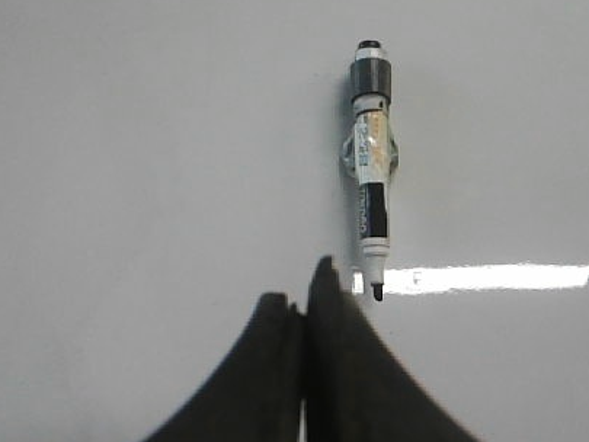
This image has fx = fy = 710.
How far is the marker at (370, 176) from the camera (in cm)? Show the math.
Physical size ≈ 12.2 cm
Endpoints: (370, 41), (370, 285)
Size in the image = 285 - 41 = 244 px
Depth = focal length * physical size / size in the image = 710 * 12.2 / 244 = 35.5 cm
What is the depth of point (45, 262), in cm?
37.0
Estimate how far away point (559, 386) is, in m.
0.36
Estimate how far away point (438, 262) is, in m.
0.37
